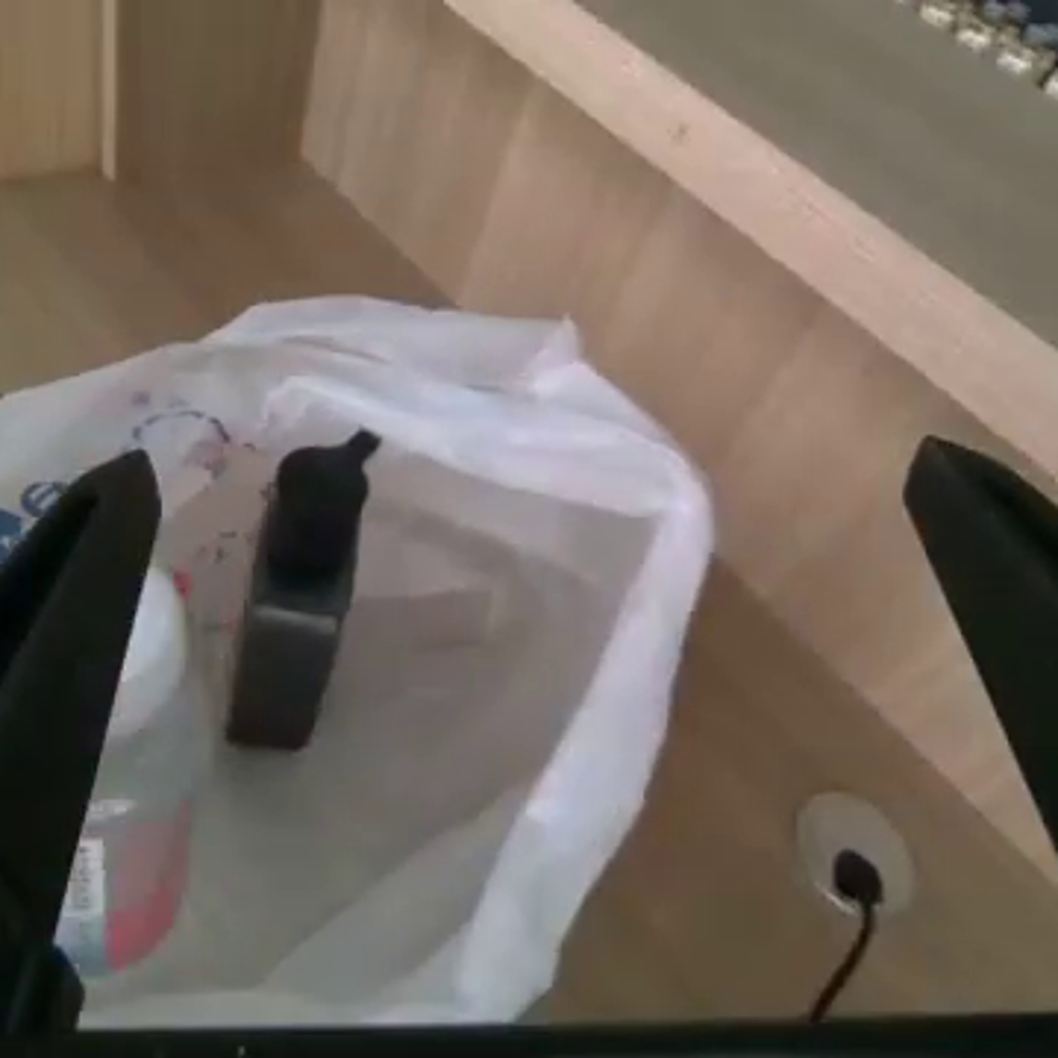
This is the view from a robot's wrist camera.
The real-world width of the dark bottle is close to 3.5 centimeters.
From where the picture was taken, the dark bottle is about 32.2 centimeters away.
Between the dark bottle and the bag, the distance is 9.8 centimeters.
